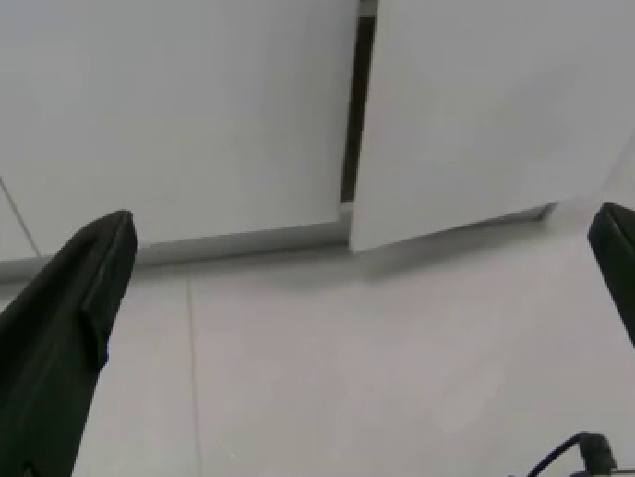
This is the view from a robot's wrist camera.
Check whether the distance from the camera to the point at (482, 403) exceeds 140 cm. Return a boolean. False
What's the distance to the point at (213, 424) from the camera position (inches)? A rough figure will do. 28 in
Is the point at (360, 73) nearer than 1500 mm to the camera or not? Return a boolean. True
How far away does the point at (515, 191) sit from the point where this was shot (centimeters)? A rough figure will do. 80 cm
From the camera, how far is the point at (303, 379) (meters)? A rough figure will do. 0.75 m
